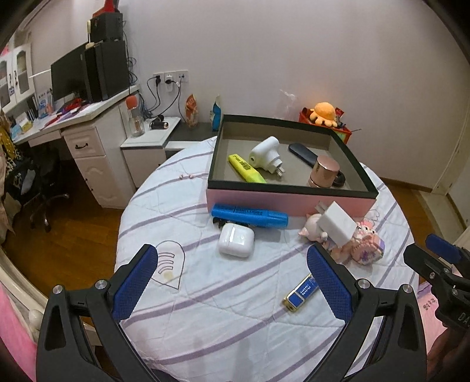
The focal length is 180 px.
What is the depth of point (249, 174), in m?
0.303
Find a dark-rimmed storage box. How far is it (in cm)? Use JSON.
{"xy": [288, 194], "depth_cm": 23.7}
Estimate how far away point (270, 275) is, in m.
0.201
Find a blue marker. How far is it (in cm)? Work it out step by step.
Position in the image: (258, 218)
Endpoints: (211, 211), (288, 221)
Size in pixels = sqrt((288 - 211)^2 + (221 - 211)^2) = 78 px
Real size: about 10.3 cm
Depth = focal length * real size / size in pixels = 180 * 10.3 / 78 = 23.8 cm
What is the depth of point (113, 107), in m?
0.798
